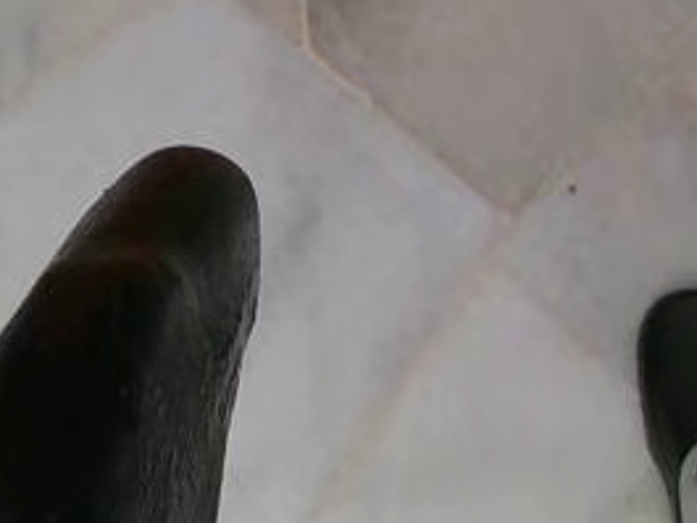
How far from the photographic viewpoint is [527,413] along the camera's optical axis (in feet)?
2.115

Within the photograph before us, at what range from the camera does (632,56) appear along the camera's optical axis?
2.052 ft

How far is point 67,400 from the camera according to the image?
6.7cm

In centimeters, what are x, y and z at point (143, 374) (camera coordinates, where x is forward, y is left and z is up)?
(7.1, 1.3, -0.7)

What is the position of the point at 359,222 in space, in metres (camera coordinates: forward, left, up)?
(0.665, -0.007, 0.025)

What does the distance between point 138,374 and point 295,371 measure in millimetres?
608

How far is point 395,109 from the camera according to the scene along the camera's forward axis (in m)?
0.657

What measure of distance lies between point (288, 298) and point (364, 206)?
7.5cm

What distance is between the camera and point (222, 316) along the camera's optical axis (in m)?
0.090

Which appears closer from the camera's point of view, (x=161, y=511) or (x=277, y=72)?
(x=161, y=511)

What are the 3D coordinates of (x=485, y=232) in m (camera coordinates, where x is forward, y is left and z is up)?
(0.648, -0.084, 0.018)

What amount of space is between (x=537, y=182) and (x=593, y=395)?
13.2cm

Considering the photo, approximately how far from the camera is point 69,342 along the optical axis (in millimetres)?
71

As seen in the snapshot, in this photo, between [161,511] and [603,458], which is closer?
[161,511]

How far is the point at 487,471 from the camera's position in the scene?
2.135 ft

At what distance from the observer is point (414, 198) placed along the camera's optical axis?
657 millimetres

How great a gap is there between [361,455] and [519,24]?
28.1cm

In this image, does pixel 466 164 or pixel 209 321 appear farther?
pixel 466 164

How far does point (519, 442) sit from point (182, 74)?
0.312 metres

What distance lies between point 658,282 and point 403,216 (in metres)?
0.160

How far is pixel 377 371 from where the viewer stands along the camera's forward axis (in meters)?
0.664
